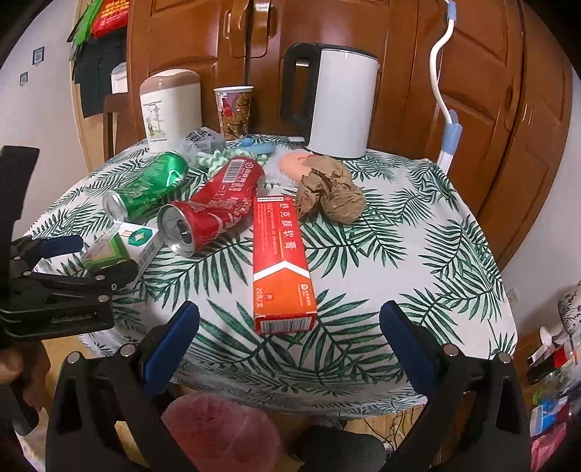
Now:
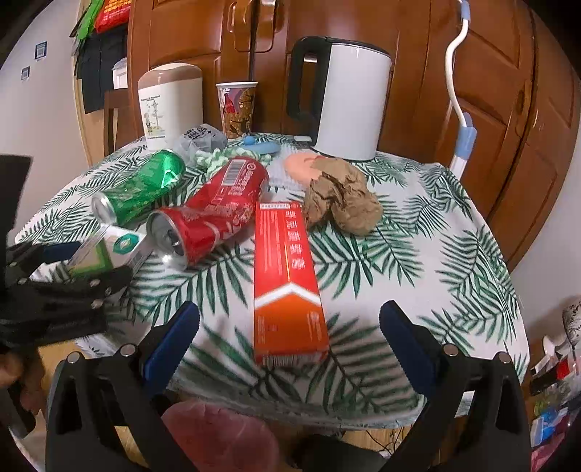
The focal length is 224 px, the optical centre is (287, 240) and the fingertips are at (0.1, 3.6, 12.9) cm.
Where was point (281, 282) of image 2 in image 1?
[276, 261]
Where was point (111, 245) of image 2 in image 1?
[126, 239]
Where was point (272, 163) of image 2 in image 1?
[268, 162]
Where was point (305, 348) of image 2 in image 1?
[297, 313]
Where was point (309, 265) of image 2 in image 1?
[301, 247]
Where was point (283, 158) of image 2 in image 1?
[278, 157]
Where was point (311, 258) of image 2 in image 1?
[302, 243]
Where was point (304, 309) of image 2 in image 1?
[295, 282]
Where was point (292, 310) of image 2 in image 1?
[285, 283]
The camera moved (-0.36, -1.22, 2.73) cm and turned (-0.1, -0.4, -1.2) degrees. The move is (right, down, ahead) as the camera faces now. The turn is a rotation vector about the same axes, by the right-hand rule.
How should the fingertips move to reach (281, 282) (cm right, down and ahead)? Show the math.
In image 1: (276, 261)
Lens distortion: small
Without the rotation = (276, 261) rotated by (0.1, 0.4, 1.2) degrees = (277, 260)
Parallax in y = 260 - 282 = -22 px
Pixels from centre = 260 - 240 = 20 px
Depth = (focal length * move down - pixels from centre * move ahead) / parallax = (224 * (-1.22) - 20 * 2.73) / (-22) = (-273.28 - 54.6) / (-22) = -327.88 / (-22) = 14.9 cm
Right of the camera = (x - centre x) * depth / focal length = (281 - 287) * 14.9 / 224 = -0.4 cm
Down from the camera = (y - centre y) * depth / focal length = (282 - 240) * 14.9 / 224 = 2.8 cm
Offset = (right, down, depth) - fingertips = (-0.4, 2.8, 14.9) - (0.1, 3.6, 12.9) = (-0.5, -0.8, 2.0) cm
Between the fingers? no
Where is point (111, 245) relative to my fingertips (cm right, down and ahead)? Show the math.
In image 1: (126, 239)
Lens distortion: too large to triangulate
Depth by eye ≈ 16.2 cm
Right of the camera ≈ -16.4 cm
Down from the camera ≈ 0.5 cm
Offset = (right, down, depth) - fingertips = (-16.4, 0.5, 16.2) - (0.1, 3.6, 12.9) = (-16.5, -3.1, 3.3) cm
Between the fingers? no
